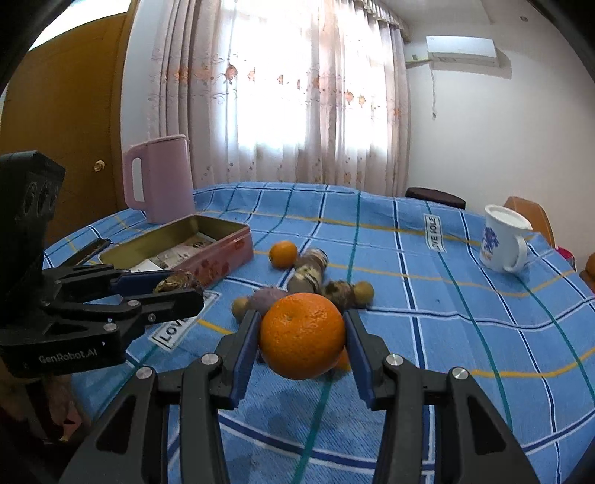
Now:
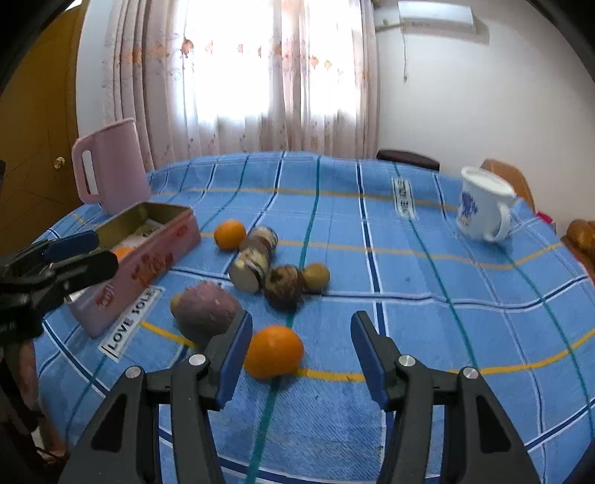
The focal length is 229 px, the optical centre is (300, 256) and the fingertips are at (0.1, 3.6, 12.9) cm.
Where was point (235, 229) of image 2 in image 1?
[289, 248]
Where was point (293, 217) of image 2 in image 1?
[338, 244]
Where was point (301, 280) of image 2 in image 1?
[352, 294]
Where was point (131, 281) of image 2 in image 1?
[189, 283]
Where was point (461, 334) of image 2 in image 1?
[483, 345]
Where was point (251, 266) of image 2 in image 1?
[309, 279]
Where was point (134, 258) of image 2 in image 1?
[195, 262]
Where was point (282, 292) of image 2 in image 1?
[337, 302]
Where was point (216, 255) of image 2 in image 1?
[269, 271]
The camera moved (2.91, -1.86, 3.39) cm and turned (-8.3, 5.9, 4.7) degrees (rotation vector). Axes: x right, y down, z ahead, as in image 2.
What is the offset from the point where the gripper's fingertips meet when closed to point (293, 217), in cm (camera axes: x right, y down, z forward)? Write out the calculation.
Match in image 1: (338, 244)
Lens distortion: small
With the camera's turn undone = (338, 244) rotated by (8.3, -5.9, -4.7) degrees = (312, 208)
Shift in x = 312 - 293 = 19 px
Pixels from centre = 312 - 300 = 12 px
Depth = (focal length × move right - pixels from centre × move ahead) / shift = (229 × 2.91 - 12 × 3.39) / 19 = (666.39 - 40.68) / 19 = 625.71 / 19 = 32.9 cm
Right of the camera = (x - centre x) × depth / focal length = (293 - 300) × 32.9 / 229 = -1.0 cm
Down from the camera = (y - centre y) × depth / focal length = (217 - 256) × 32.9 / 229 = -5.6 cm
Offset = (right, down, depth) - fingertips = (-1.0, -5.6, 32.9) - (0.1, 3.6, 12.9) = (-1.1, -9.2, 20.0) cm
Between the fingers? no
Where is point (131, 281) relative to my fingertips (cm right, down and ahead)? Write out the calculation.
Match in image 1: (189, 283)
Lens distortion: too large to triangulate
Depth by eye ≈ 19.0 cm
Right of the camera ≈ -17.6 cm
Down from the camera ≈ 2.6 cm
Offset = (right, down, depth) - fingertips = (-17.6, 2.6, 19.0) - (0.1, 3.6, 12.9) = (-17.7, -1.0, 6.1) cm
Between the fingers? no
